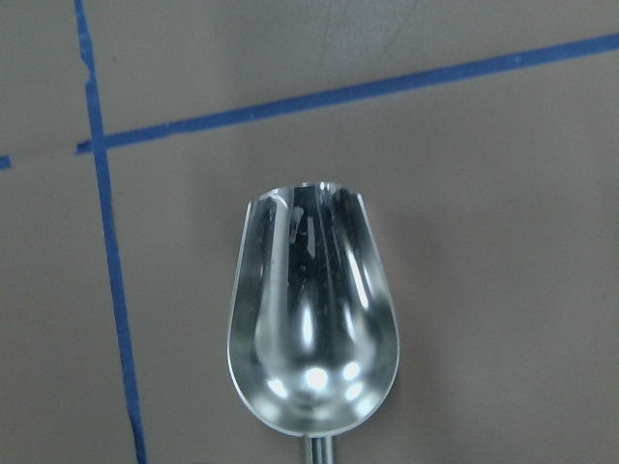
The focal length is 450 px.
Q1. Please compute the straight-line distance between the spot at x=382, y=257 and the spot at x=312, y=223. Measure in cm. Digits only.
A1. 5.3

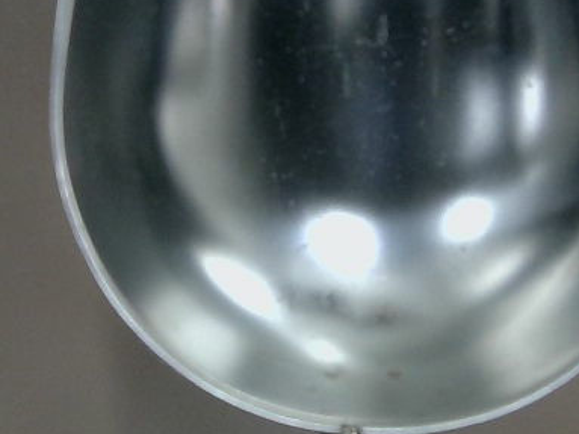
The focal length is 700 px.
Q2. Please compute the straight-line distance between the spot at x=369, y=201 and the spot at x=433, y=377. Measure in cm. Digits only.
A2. 3.8

